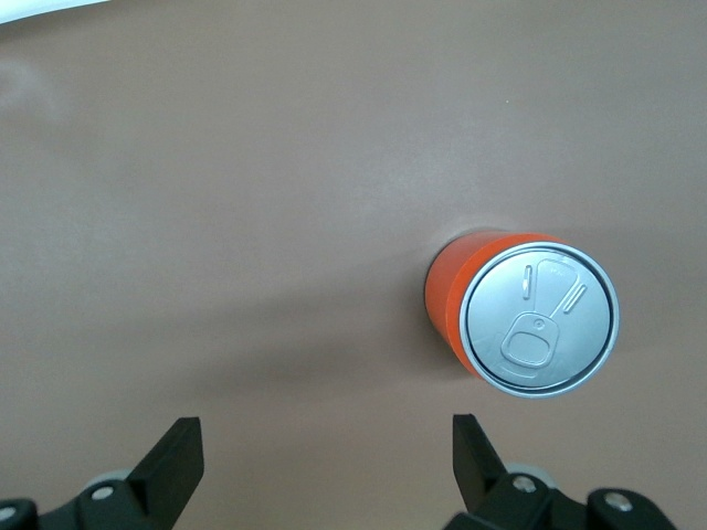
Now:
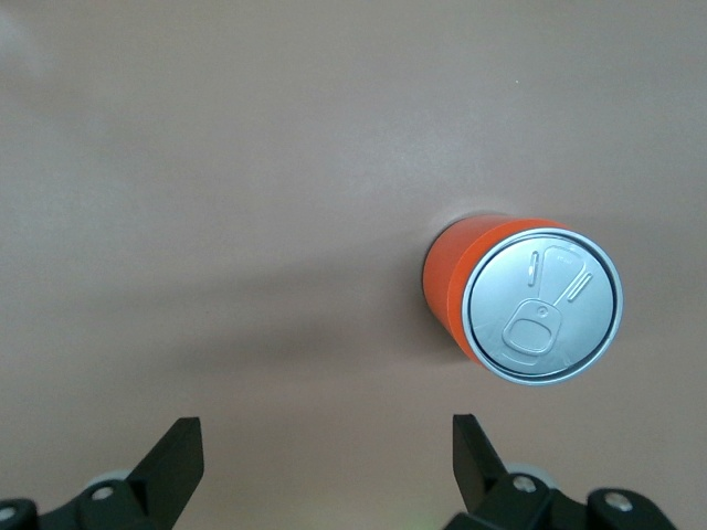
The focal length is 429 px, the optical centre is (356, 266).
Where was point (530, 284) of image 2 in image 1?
[525, 297]
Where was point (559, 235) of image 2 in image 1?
[552, 249]
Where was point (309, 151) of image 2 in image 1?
[310, 177]
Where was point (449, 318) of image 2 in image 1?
[448, 334]
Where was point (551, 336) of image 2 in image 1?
[550, 348]
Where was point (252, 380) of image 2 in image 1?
[261, 402]
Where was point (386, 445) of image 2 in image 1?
[396, 464]
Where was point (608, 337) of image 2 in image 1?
[606, 347]
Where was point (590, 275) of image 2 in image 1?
[584, 286]
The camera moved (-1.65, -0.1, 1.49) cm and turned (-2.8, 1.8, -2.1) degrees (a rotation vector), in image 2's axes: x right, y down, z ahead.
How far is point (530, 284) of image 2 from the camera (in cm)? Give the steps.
Match in image 1: (525, 297)
Lens distortion: small
With the camera's turn undone = (525, 297) rotated by (2.8, -1.8, 2.1) degrees = (508, 282)
Disparity in x = 508 − 530 = -22 px
Pixels from centre = 508 − 356 = 152 px
Depth = (focal length × move right − pixels from centre × move ahead) / disparity = (429 × (-1.65) − 152 × 1.49) / (-22) = (-707.85 − 226.48) / (-22) = -934.33 / (-22) = 42.5 cm
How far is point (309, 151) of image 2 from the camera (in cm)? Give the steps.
Match in image 1: (310, 177)
Lens distortion: small
With the camera's turn undone = (310, 177) rotated by (2.8, -1.8, 2.1) degrees = (299, 153)
Disparity in x = 299 − 309 = -10 px
Pixels from centre = 299 − 356 = -57 px
Depth = (focal length × move right − pixels from centre × move ahead) / disparity = (429 × (-1.65) − (-57) × 1.49) / (-10) = (-707.85 − (-84.93)) / (-10) = -622.92 / (-10) = 62.3 cm
